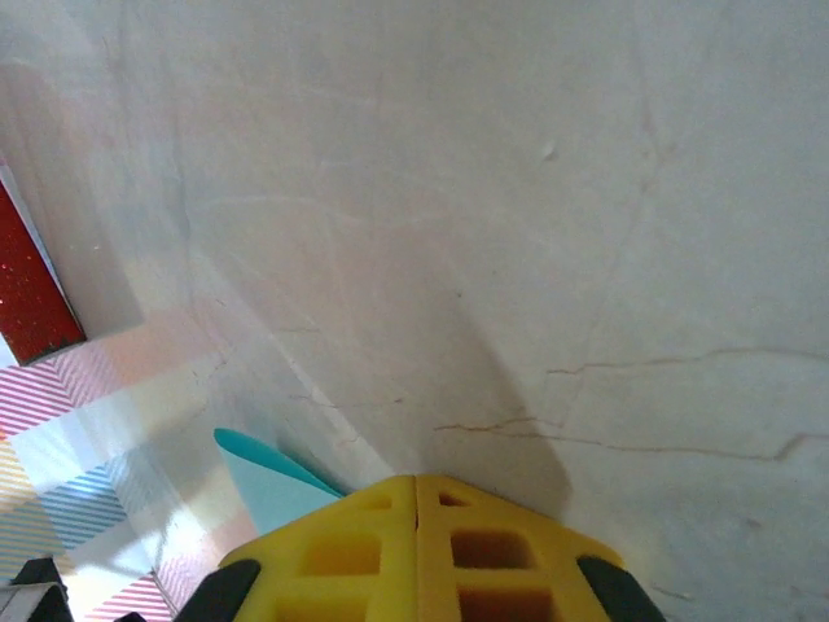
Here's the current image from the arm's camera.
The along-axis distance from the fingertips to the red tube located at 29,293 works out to 219 mm.
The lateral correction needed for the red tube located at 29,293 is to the left.
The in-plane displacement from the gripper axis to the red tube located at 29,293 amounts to 240 mm left and 56 mm down.
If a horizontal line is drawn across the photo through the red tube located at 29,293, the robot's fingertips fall below it.
